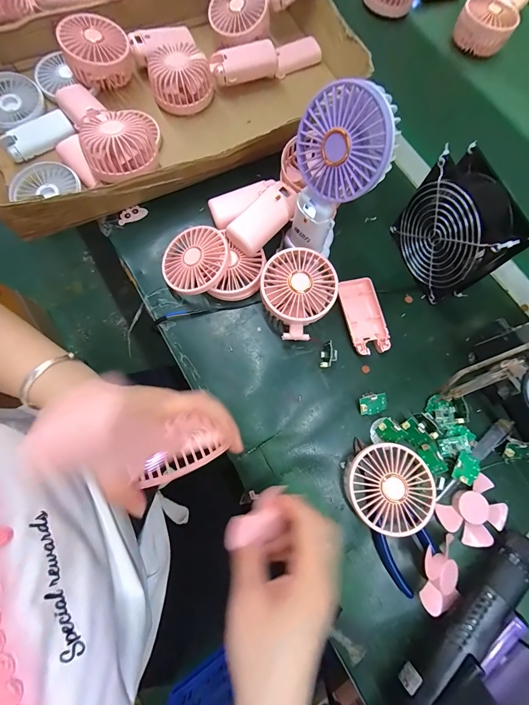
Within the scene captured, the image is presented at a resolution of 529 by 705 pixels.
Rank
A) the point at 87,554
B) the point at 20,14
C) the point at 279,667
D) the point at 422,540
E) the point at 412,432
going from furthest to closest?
the point at 20,14
the point at 412,432
the point at 422,540
the point at 87,554
the point at 279,667

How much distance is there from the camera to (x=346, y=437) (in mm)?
347

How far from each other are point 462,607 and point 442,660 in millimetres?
47

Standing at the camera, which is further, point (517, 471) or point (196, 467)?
point (517, 471)

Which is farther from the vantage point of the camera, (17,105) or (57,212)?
(17,105)

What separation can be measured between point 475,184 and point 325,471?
34.7 centimetres

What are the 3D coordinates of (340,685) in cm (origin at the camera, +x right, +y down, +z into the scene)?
(12.3, 54.1, 50.0)

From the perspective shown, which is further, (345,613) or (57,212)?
(57,212)

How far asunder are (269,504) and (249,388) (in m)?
0.130

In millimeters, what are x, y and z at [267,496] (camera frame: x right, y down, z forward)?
(2, 125, 266)

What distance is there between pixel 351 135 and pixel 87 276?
3.795 feet

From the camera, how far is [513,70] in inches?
20.82

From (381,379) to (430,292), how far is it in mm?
129

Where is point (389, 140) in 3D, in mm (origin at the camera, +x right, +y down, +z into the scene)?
(101, -170, 247)

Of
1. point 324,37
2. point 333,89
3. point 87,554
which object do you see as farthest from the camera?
point 324,37

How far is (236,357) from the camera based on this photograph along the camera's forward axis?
14.58 inches

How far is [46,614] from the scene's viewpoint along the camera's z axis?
0.626 ft

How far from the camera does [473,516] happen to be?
12.61 inches

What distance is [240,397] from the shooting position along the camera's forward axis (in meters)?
0.353

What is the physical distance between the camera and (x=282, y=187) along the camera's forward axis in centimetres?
36.9

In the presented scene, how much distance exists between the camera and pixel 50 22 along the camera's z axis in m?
0.419

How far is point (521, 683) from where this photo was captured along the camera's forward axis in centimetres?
27.0

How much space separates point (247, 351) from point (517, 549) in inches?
13.35
